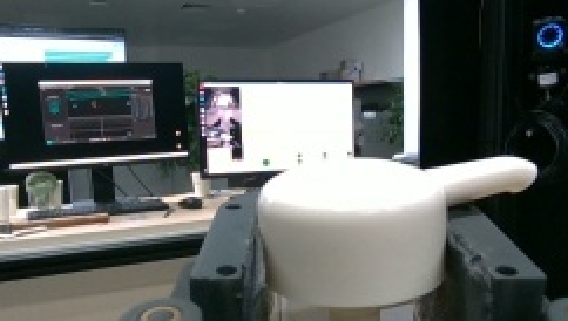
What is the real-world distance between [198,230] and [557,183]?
86.7cm

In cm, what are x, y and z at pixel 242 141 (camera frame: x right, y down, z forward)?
(-15.1, -6.7, 191.4)

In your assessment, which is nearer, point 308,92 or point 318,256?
point 318,256

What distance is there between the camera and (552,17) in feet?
3.787

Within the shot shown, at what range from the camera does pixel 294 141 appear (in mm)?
1970

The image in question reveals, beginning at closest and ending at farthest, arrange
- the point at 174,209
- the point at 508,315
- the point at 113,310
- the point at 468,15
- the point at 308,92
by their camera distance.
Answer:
the point at 508,315 < the point at 468,15 < the point at 113,310 < the point at 174,209 < the point at 308,92

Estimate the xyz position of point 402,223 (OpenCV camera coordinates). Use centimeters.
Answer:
(1.9, 1.0, 8.1)

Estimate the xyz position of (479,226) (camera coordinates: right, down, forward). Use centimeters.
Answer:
(3.7, 1.2, 9.4)

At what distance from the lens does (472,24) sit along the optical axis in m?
1.296

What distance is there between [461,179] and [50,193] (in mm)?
1937

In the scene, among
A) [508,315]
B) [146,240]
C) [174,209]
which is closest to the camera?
[508,315]

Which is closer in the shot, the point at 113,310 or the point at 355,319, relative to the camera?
the point at 355,319

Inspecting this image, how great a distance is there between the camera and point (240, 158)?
1916 mm

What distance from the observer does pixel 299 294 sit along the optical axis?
0.278ft

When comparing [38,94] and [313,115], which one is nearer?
[38,94]

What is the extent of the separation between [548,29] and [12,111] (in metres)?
1.617

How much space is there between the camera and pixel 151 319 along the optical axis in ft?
0.241

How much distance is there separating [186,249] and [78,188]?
1071mm

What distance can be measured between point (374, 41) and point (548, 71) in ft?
15.513

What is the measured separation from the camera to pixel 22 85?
1745 mm

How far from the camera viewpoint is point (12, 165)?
175.1cm

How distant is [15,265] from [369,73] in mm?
5219

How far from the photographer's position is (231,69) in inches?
260.20
